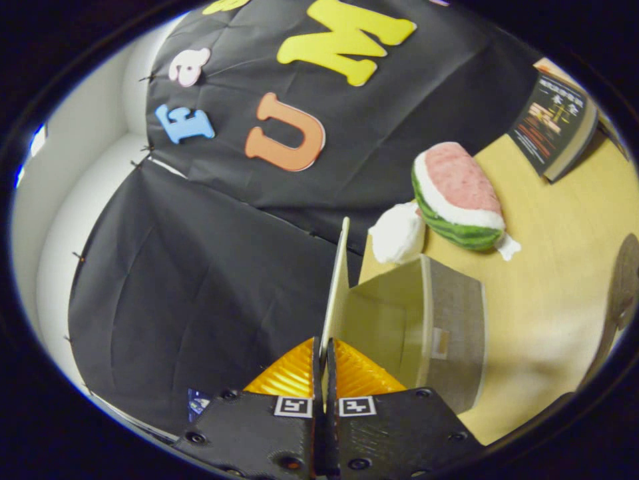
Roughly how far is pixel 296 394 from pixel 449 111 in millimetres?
723

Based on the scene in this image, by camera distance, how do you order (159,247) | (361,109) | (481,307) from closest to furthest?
(481,307)
(361,109)
(159,247)

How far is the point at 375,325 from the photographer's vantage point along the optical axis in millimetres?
369

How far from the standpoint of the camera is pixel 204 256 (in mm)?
890

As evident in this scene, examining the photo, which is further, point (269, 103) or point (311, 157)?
point (311, 157)

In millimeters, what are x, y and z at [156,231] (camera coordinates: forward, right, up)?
(842, -818, 57)

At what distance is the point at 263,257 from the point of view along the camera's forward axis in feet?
3.195

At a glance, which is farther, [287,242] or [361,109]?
[287,242]

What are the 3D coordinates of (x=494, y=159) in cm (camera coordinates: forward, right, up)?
(36.0, 43.3, 23.6)

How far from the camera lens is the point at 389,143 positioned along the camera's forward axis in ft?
1.976

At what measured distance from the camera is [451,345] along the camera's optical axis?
0.189 metres

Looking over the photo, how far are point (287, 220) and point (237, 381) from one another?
95.1cm

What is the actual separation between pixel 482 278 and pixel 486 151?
1.290 ft

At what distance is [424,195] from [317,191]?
55.8cm

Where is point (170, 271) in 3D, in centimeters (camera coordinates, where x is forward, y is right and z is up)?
(81.2, -70.2, -16.3)

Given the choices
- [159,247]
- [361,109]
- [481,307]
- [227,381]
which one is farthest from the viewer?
[159,247]

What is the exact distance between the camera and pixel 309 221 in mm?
1037

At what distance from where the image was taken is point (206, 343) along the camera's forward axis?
29.75 inches

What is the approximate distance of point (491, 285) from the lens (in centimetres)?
28.5

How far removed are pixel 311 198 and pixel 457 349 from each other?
84.3cm

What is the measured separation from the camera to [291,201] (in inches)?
38.26

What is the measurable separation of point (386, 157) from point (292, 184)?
415mm
